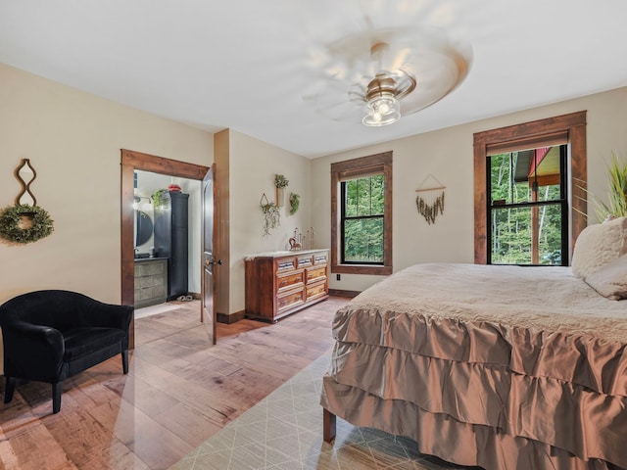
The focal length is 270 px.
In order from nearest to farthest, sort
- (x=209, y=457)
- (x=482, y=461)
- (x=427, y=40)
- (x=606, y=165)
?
(x=482, y=461) → (x=209, y=457) → (x=427, y=40) → (x=606, y=165)

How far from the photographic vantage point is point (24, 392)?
2.08 meters

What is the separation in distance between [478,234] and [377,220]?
158 cm

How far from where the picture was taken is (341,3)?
1.73 m

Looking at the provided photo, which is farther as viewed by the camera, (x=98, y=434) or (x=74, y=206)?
(x=74, y=206)

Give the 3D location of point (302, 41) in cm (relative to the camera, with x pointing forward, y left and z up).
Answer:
(207, 9, 147)

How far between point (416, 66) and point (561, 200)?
8.52 feet

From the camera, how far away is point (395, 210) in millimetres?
4430

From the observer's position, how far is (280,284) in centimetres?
378

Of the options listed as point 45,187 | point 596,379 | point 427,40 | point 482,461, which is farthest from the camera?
point 45,187

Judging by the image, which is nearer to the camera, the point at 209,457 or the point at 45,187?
the point at 209,457

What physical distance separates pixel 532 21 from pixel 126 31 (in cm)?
287

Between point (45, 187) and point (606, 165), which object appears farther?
point (606, 165)

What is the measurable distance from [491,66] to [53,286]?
4.40 m

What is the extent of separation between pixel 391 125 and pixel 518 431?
3.58 meters

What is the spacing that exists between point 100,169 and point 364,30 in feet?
9.21

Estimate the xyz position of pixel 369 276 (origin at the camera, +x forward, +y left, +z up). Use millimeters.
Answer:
(4738, -980, -724)

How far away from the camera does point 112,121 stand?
9.50 feet

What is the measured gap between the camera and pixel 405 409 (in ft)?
4.20

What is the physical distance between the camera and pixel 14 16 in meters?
1.78

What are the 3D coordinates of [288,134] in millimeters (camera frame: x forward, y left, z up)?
(4062, 373, 1498)

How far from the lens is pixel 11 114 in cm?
227

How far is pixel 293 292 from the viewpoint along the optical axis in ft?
13.2
